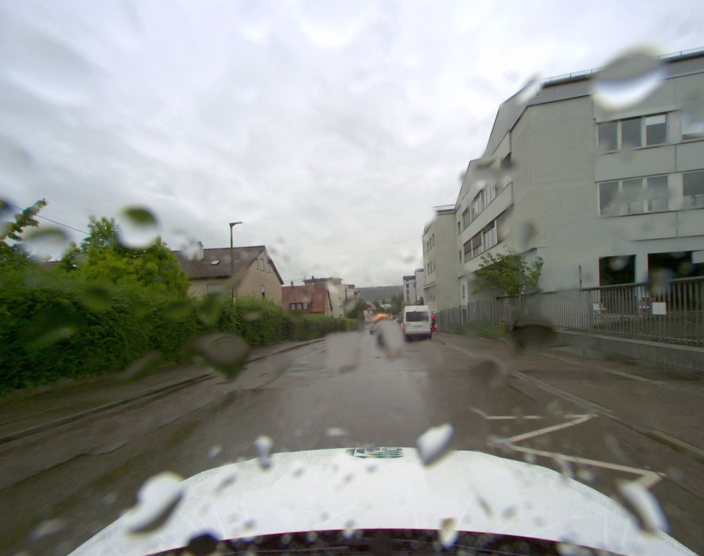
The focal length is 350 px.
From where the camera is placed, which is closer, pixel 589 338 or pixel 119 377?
pixel 119 377

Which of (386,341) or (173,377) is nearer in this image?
(173,377)

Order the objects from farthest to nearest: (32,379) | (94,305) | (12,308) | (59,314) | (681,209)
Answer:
(681,209)
(94,305)
(59,314)
(32,379)
(12,308)

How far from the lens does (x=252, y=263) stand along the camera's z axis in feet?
103

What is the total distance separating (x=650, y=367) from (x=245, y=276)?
27.1 m

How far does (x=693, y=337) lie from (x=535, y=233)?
13336 millimetres

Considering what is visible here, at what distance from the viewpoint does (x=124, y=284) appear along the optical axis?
11.0 m

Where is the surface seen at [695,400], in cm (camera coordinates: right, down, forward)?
(549, 193, 524)

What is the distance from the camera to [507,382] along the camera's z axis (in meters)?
7.28

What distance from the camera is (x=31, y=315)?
25.3ft

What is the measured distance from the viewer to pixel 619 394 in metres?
5.84

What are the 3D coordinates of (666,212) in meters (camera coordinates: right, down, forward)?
(16.33, -3.33, 18.02)

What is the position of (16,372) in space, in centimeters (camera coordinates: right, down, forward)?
(-670, 190, 729)

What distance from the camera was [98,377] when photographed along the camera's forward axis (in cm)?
930

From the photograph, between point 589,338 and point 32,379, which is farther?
point 589,338

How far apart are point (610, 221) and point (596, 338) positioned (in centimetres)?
1114

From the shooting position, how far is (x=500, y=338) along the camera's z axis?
56.0 ft

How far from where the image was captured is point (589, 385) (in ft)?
21.9

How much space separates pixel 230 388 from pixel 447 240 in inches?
1573

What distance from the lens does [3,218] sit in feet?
31.5

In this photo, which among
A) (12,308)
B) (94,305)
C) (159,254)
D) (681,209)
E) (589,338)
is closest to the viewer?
(12,308)

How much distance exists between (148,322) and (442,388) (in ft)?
29.6

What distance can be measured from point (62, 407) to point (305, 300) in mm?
61300
